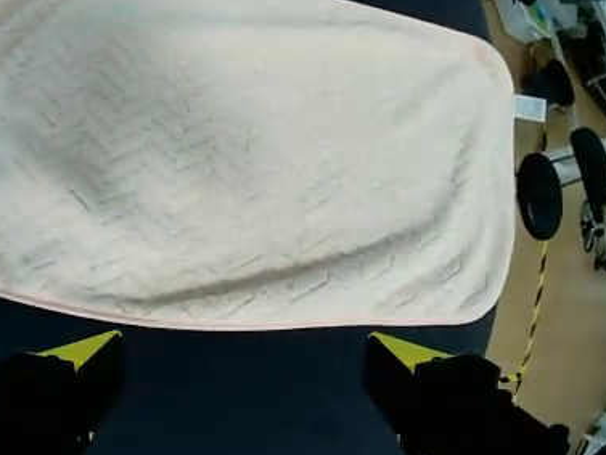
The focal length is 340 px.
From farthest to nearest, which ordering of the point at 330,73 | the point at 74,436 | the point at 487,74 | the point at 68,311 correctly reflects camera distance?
the point at 487,74
the point at 330,73
the point at 68,311
the point at 74,436

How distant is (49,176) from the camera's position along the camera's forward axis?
8.07 inches

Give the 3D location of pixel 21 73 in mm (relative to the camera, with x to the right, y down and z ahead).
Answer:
(-240, -139, 197)

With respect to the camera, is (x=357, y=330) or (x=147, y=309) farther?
(x=357, y=330)

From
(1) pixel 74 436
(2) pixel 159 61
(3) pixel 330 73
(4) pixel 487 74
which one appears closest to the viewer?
(1) pixel 74 436

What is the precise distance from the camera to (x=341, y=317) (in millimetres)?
265

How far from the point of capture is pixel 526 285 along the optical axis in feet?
4.487

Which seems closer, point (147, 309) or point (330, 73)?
point (147, 309)

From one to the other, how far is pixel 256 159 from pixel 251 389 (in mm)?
186

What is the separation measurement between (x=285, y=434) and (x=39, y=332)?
0.228m

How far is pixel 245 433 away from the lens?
0.250m

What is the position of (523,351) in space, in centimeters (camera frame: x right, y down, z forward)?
(114.1, 61.0, 136.7)

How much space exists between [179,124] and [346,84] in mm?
149

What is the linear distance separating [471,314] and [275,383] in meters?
0.212

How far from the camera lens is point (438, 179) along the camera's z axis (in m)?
0.309

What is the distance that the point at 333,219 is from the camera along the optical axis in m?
0.273

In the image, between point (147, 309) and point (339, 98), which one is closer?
point (147, 309)

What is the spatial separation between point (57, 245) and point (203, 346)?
0.140 metres

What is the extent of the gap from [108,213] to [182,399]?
0.524 feet

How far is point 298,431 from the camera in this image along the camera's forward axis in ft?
0.871

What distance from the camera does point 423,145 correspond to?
1.002 ft

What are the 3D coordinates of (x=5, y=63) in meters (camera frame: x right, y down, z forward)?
(-0.262, -0.153, 0.190)

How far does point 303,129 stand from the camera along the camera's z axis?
0.887 feet
